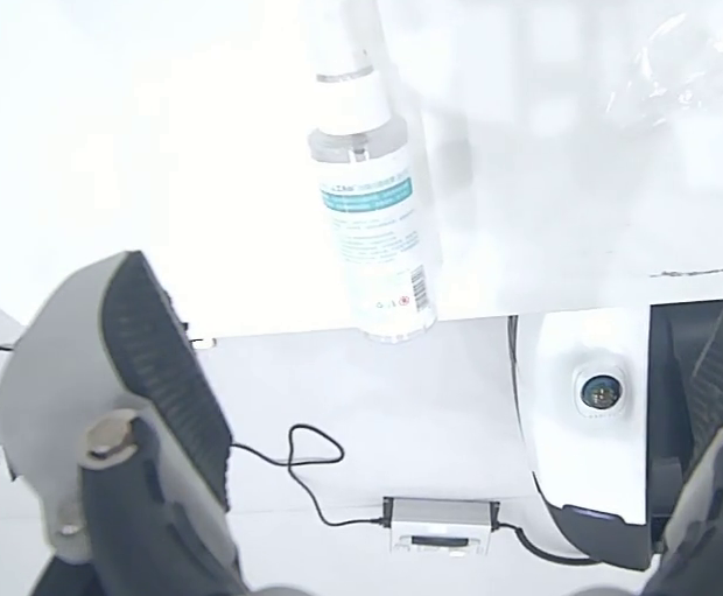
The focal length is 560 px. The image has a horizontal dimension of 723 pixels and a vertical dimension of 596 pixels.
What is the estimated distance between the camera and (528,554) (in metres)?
1.409

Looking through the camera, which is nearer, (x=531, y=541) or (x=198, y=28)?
(x=198, y=28)

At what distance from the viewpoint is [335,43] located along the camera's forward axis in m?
0.190

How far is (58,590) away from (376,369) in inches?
41.04

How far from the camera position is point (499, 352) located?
1064 millimetres

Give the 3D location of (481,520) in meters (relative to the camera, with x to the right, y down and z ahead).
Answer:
(0.283, 0.529, 1.315)

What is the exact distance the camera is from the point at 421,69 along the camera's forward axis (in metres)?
0.216

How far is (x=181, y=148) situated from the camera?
25.0cm

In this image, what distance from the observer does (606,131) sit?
218 millimetres

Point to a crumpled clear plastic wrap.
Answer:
[689, 57]

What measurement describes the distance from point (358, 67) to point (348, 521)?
129.7cm

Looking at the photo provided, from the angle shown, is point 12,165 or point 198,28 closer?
point 198,28

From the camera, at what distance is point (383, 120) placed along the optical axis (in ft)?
0.672

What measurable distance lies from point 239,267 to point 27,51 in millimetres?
123

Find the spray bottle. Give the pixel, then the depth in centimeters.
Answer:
[367, 196], 21.1 centimeters

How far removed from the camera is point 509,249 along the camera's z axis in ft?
0.847

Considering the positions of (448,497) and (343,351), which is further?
(448,497)

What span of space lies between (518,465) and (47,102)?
1210 millimetres

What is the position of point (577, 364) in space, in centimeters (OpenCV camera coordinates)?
(25.3, 7.9, 63.1)
